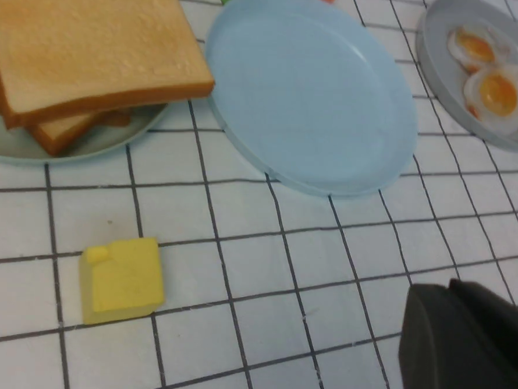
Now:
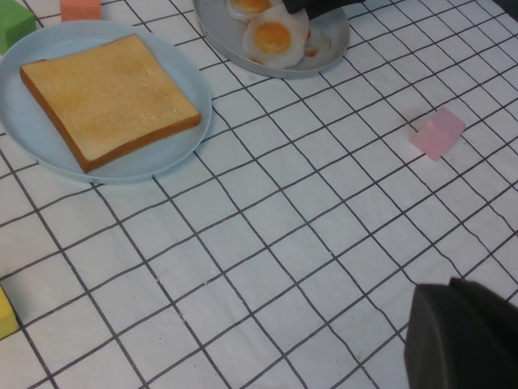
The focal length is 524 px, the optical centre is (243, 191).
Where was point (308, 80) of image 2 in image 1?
[509, 153]
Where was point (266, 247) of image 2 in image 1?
hidden
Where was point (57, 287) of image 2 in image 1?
[202, 282]
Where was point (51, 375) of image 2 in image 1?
[165, 388]
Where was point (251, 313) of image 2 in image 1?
out of view
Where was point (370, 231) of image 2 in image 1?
out of view
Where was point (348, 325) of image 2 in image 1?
out of view
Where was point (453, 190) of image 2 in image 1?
out of view
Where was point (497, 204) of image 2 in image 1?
out of view
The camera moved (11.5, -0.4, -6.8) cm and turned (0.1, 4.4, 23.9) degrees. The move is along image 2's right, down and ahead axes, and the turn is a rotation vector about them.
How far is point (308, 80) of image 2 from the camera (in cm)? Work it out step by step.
Match in image 1: (509, 153)
Lens distortion: small
Corrected for the turn = (509, 153) rotated by (-0.1, -4.4, -23.9) degrees = (425, 62)
Shift in x = 425 - 308 = 117 px
Pixels from centre = 425 - 243 = 182 px
Depth = (focal length * move right - pixels from centre * move ahead) / shift = (524 * 11.5 - 182 * (-6.8)) / 117 = (6026 - (-1237.6)) / 117 = 7263.6 / 117 = 62.1 cm
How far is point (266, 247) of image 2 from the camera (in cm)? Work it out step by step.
Match in image 1: hidden, so can't triangulate
Depth ≈ 46.8 cm
